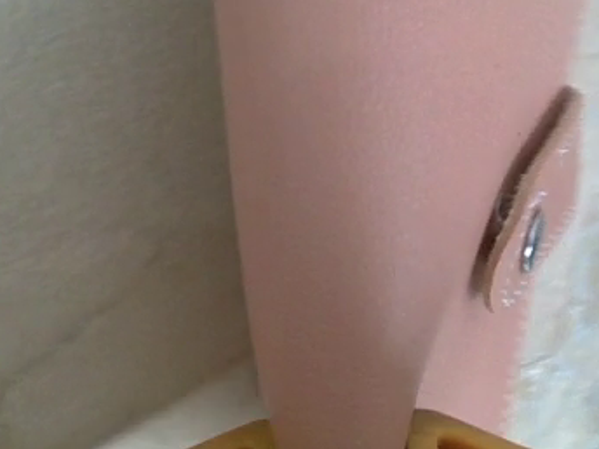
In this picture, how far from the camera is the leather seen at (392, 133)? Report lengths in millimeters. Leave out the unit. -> 67
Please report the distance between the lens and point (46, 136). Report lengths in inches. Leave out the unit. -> 3.4
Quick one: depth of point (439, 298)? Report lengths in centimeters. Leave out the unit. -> 7.9
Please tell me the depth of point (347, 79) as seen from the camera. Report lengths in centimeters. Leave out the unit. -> 6.4
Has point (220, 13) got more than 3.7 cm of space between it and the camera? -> yes
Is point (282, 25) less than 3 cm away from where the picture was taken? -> no
